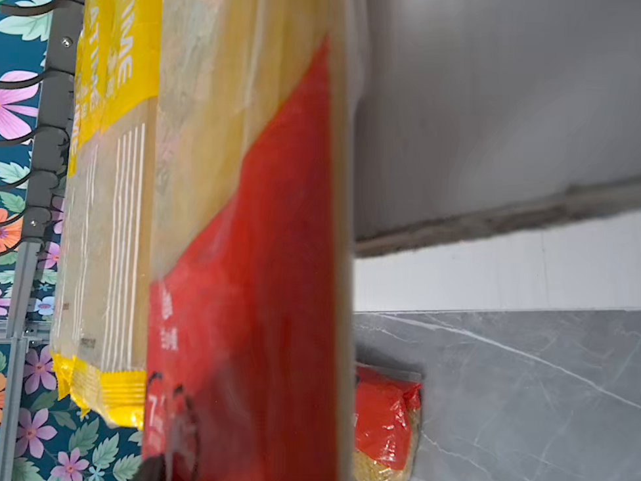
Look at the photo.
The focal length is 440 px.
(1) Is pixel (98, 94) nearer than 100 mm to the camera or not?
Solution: no
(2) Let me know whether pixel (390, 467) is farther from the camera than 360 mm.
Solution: yes
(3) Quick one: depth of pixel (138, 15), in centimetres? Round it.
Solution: Estimated at 20 cm.
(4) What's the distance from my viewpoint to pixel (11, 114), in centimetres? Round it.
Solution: Approximately 44 cm.
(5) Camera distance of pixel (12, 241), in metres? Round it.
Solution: Its depth is about 0.62 m.
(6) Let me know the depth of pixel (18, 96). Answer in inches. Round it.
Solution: 17 in.
